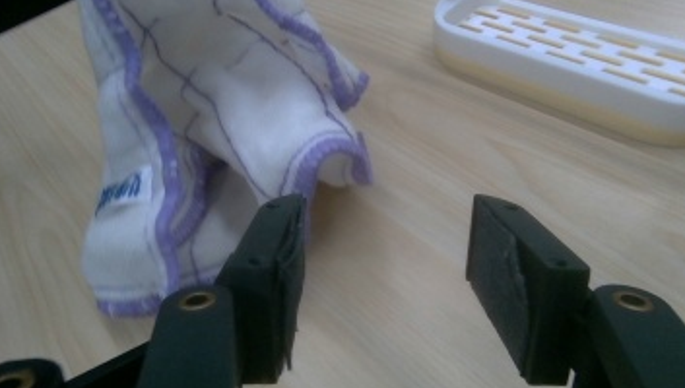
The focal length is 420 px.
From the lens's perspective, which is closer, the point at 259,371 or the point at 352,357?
the point at 259,371

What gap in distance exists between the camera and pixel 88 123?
0.941ft

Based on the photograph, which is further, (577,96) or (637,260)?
(577,96)

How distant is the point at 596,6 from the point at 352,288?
252 mm

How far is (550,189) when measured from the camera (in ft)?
0.631

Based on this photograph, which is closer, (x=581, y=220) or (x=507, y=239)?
(x=507, y=239)

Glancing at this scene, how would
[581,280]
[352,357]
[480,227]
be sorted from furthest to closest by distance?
1. [352,357]
2. [480,227]
3. [581,280]

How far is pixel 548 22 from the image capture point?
9.98 inches

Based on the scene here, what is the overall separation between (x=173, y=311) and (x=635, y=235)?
0.182 meters

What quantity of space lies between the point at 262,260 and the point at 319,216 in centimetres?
13.1

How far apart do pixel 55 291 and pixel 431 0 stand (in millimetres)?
302

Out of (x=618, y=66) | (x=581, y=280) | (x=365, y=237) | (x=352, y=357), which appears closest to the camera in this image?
(x=581, y=280)

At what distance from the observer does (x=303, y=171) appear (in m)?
0.157

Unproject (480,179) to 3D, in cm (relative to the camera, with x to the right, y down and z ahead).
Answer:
(6.7, -0.7, 20.3)

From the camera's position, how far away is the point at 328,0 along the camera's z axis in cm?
34.0

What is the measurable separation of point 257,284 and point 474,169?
0.160 meters

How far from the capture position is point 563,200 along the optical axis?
187mm

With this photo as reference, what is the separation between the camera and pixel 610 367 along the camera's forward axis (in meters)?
0.059

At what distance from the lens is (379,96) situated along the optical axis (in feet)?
0.835

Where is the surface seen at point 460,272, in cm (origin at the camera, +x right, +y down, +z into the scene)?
(4.9, 3.3, 17.4)

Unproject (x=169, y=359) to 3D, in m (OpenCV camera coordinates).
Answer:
(-0.022, 0.022, 0.055)

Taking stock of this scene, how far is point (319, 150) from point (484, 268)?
0.082 meters

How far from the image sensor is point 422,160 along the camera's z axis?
217 millimetres
